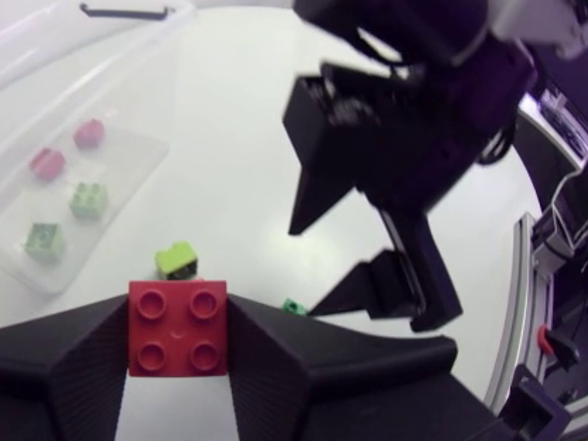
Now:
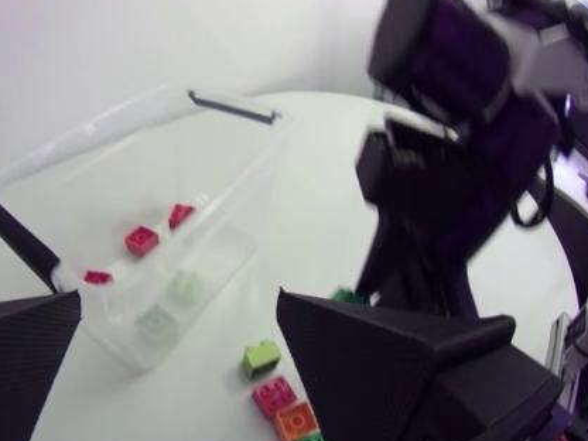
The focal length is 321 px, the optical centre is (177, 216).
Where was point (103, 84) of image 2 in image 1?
[6, 19]
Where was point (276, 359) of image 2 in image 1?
[192, 262]
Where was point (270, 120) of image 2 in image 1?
[162, 16]
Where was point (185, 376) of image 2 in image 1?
[98, 294]
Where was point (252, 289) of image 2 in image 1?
[164, 193]
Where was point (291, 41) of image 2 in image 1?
out of view
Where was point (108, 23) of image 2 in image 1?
out of view
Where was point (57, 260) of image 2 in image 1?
out of view
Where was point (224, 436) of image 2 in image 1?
hidden
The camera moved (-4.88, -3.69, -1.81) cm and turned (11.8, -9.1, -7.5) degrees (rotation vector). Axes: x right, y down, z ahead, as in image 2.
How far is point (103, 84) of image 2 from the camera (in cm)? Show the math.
Same point in image 1: (6, 19)
Lens distortion: too large to triangulate
Estimated depth ≈ 58.5 cm
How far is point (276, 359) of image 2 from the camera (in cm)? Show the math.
Same point in image 1: (192, 262)
Lens distortion: too large to triangulate
Estimated depth ≈ 27.0 cm
